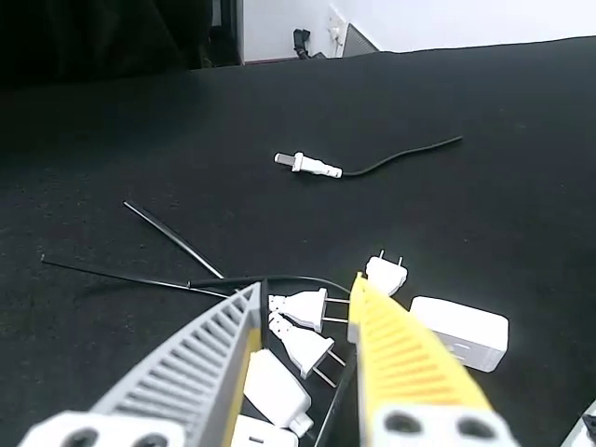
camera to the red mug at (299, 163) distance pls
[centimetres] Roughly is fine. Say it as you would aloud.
Can't see any red mug

Find a white socket and give the pixel.
(461, 330)

